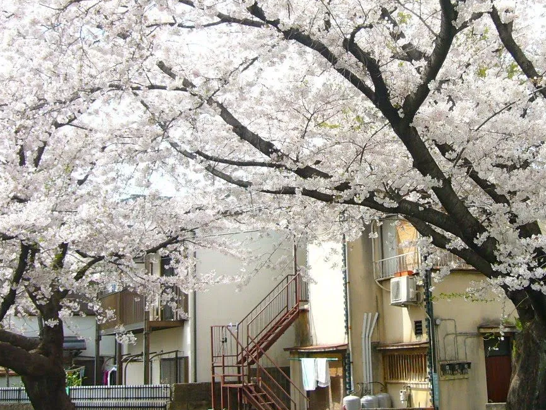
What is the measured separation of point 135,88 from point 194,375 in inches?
508

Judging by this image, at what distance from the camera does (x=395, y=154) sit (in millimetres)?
11420

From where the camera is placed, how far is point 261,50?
948 cm

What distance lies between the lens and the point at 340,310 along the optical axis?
757 inches

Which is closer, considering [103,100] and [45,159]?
[103,100]

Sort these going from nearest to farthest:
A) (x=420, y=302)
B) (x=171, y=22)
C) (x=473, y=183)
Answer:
1. (x=171, y=22)
2. (x=473, y=183)
3. (x=420, y=302)

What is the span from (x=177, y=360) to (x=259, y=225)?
1047 centimetres

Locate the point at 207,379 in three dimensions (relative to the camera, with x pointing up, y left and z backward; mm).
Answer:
(-4867, 1796, -22021)

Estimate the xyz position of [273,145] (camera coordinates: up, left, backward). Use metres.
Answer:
(0.83, -0.02, -10.64)

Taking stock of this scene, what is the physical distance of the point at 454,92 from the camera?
34.2 feet

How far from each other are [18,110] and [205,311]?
12.2 meters

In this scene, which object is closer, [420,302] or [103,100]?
[103,100]

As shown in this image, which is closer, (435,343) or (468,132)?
(468,132)

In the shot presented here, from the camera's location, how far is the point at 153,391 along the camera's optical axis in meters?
19.2

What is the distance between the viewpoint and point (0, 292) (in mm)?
15821

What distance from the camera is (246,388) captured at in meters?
18.3

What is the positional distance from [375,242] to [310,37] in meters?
11.0

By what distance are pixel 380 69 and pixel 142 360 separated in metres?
19.4

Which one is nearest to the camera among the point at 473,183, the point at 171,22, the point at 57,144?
the point at 171,22

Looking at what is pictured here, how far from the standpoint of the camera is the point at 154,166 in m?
12.2

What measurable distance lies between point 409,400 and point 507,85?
9.48 meters

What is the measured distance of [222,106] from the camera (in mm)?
10274

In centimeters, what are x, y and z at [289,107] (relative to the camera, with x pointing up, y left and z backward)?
(141, -25, -1114)
